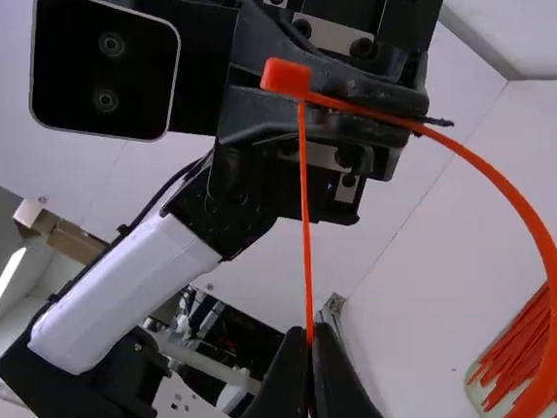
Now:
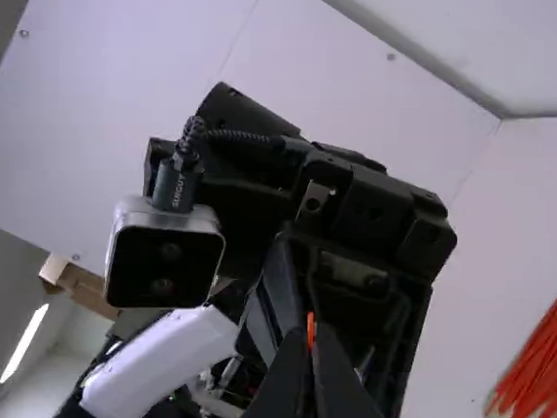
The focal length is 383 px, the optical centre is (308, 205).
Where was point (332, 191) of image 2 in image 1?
moved
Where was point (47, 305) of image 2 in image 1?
[24, 249]
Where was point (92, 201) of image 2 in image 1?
[60, 141]
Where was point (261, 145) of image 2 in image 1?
moved
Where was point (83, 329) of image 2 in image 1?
[62, 274]
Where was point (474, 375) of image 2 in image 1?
[458, 345]
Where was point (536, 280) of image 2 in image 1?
[531, 252]
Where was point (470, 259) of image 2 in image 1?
[463, 226]
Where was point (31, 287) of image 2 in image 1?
[6, 229]
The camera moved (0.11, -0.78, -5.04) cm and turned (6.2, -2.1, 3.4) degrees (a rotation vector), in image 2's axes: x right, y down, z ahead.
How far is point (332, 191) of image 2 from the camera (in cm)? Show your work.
In image 1: it moved, so can't triangulate
Depth ≈ 15.9 cm
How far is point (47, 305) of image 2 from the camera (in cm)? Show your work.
In image 1: (24, 249)
Lens distortion: small
Corrected for the turn = (24, 249) rotated by (-6.2, 2.1, -3.4) degrees = (44, 306)
Shift in x = 44 − 47 = -3 px, too small to triangulate
Depth ≈ 378.8 cm
